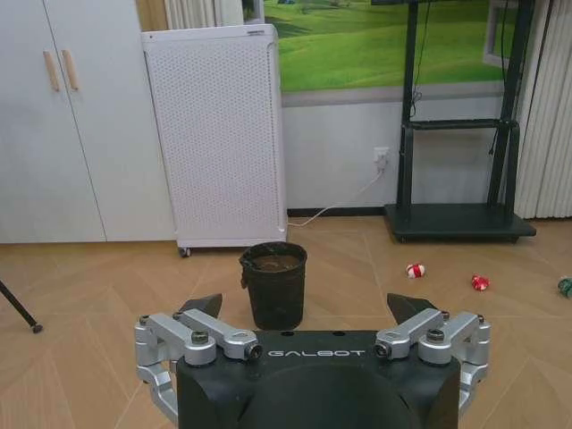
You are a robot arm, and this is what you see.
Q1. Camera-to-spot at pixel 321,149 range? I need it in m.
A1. 2.16 meters

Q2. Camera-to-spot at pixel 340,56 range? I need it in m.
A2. 1.95 meters

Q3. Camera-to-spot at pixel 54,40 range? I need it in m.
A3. 1.56 meters

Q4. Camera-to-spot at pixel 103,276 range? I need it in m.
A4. 1.74 meters

